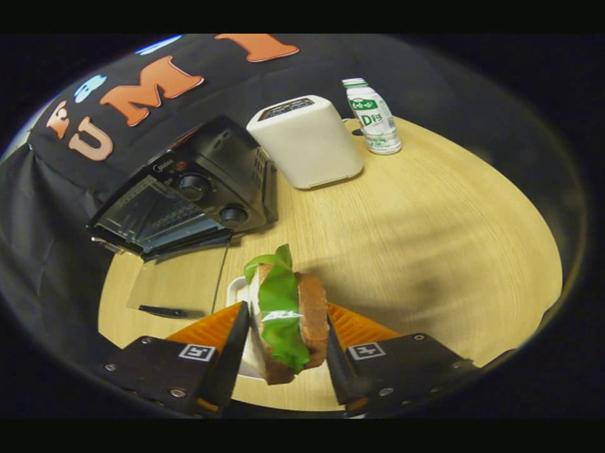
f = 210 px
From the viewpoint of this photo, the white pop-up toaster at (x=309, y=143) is 10.6 inches away.
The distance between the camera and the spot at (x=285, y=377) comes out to 3.4 inches.
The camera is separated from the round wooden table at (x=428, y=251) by 8.3 inches.
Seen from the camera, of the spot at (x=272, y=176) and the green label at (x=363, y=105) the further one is the spot at (x=272, y=176).
